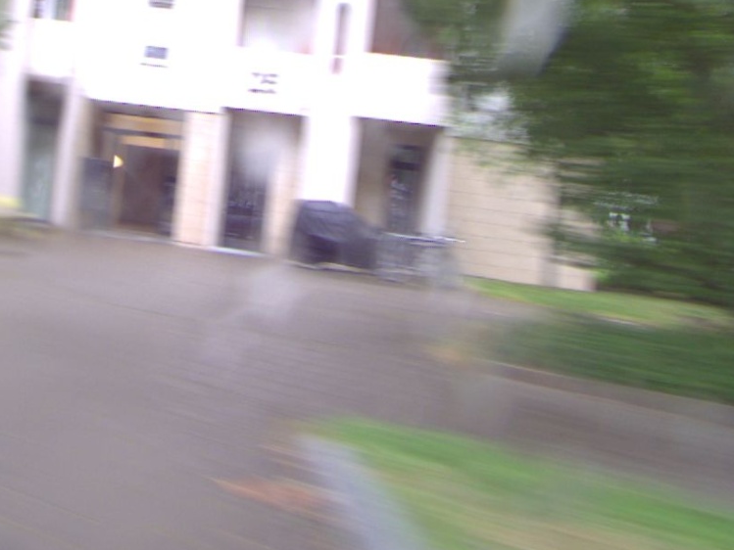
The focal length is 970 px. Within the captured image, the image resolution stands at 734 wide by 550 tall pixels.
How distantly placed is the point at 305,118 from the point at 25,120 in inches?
249

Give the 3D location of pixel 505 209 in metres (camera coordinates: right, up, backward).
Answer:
(3.04, 1.46, -22.73)

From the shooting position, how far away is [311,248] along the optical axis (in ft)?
60.3

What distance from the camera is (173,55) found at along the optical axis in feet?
70.7

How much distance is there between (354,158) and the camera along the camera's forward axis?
20.4 meters

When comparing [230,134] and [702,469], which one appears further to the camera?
[230,134]

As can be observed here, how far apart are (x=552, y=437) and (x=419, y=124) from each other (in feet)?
47.4

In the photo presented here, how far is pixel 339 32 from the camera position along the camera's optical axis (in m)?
22.0

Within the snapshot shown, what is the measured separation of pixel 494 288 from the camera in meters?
19.4

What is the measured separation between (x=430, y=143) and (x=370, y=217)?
2.09 m

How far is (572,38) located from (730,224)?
236 cm

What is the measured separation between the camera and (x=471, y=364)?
9308 millimetres

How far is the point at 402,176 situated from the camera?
26.8 meters

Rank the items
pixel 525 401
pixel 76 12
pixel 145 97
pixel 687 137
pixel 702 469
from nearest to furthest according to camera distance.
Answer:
pixel 702 469 → pixel 525 401 → pixel 687 137 → pixel 76 12 → pixel 145 97

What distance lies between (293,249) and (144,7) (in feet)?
24.0

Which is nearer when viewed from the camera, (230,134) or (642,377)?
(642,377)

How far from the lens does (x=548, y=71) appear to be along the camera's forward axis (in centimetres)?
884

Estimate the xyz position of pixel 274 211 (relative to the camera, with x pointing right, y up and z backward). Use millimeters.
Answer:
(-2130, 1411, -22111)

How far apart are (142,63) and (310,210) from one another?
6.14 meters

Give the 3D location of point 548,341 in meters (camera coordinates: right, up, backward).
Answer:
(1.57, -0.55, -9.06)

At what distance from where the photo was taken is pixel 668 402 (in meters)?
8.60

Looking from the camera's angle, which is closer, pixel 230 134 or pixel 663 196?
pixel 663 196

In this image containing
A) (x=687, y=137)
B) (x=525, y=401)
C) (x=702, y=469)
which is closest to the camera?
(x=702, y=469)
